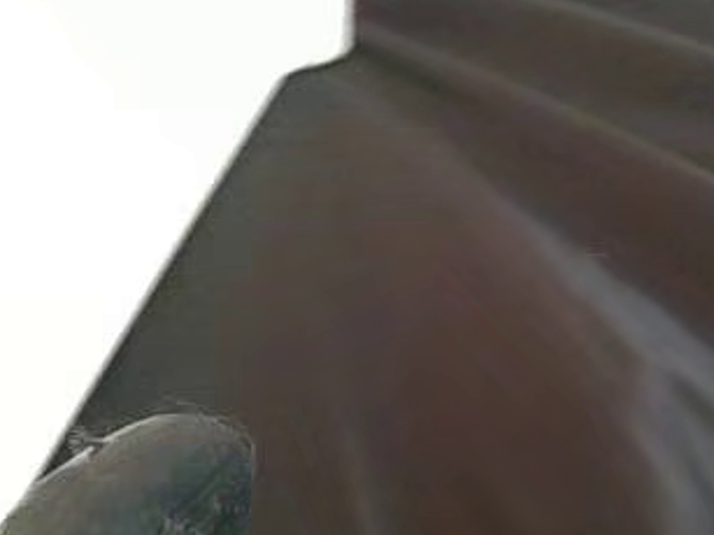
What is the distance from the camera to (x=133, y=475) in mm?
78

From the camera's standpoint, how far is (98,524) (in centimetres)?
7.2

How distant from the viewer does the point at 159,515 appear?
0.250 ft

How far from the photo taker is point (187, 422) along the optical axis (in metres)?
0.091
